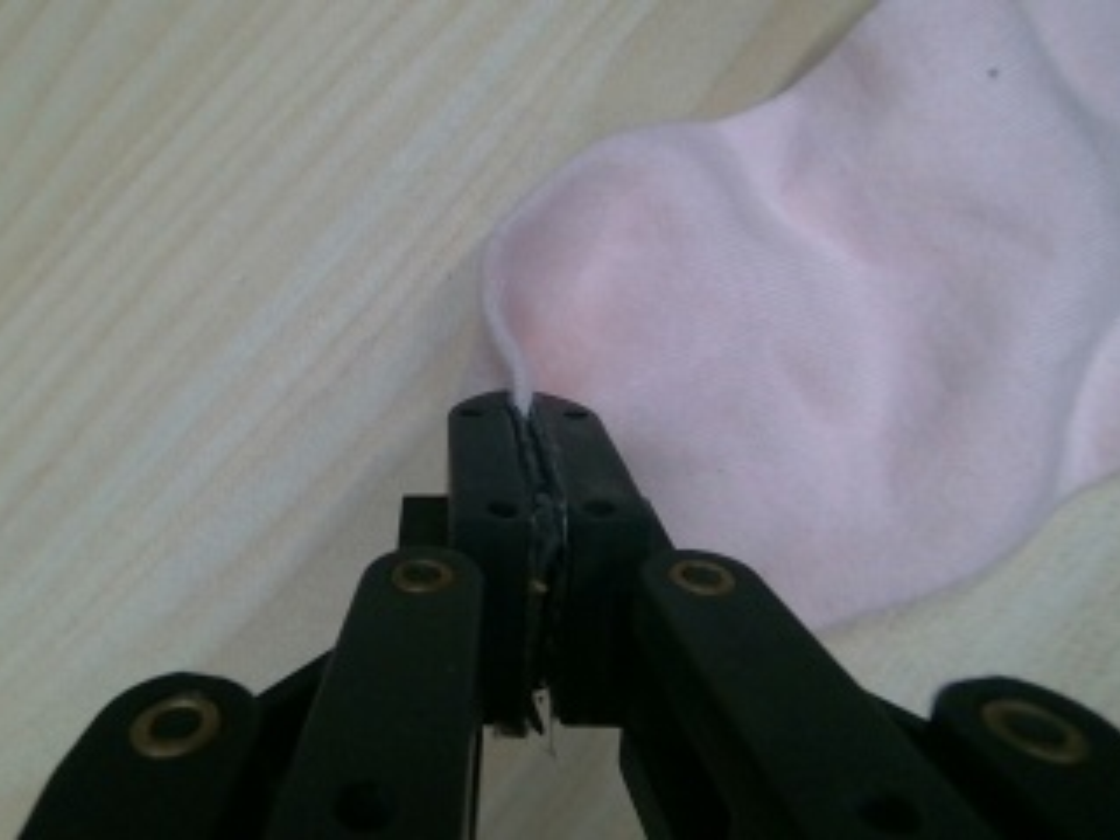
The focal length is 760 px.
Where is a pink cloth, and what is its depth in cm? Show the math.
Location: (852, 288)
Endpoints: (781, 97), (1008, 551)
Apparent span = √((1008 - 781)² + (551 - 97)²) = 508 px
True span ≈ 7.9 cm
Distance = focal length × true span / apparent span = 760 × 7.9 / 508 = 11.8 cm
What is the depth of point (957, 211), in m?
0.118
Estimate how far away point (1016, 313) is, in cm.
11.2
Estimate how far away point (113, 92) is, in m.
0.142
